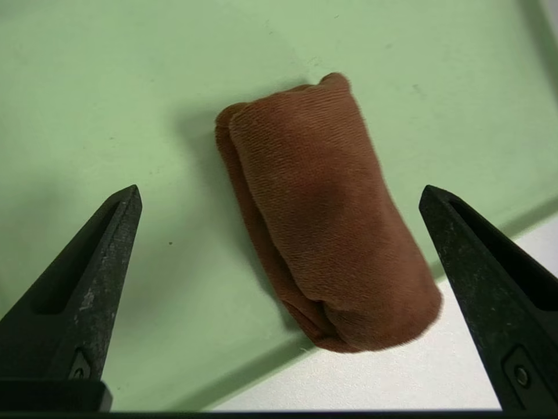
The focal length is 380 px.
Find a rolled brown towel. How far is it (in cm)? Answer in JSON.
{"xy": [325, 216], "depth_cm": 15.9}
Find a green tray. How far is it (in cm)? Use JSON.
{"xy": [52, 116], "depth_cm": 19.2}
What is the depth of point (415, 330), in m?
0.172
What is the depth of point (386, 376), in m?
0.227
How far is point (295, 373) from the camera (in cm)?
21.4
